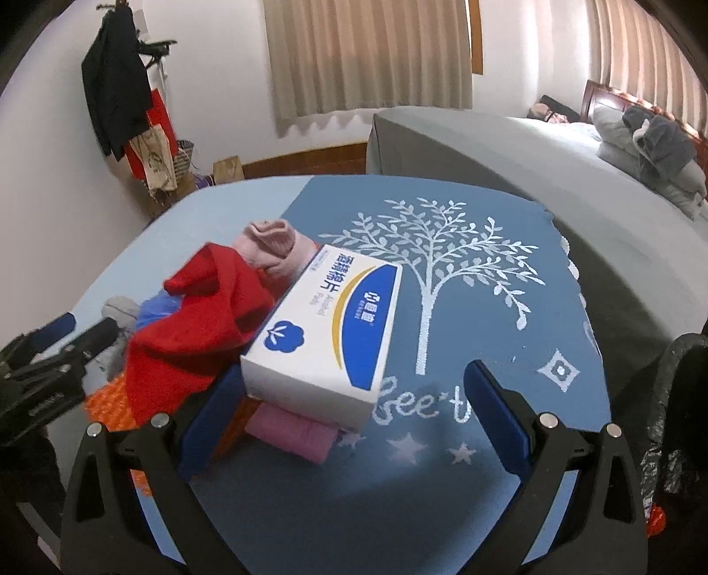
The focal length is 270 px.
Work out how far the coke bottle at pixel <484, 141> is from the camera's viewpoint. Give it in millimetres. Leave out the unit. no coke bottle visible
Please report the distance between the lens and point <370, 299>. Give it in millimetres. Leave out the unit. 134
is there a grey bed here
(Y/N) Y
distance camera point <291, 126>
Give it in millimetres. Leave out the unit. 1686
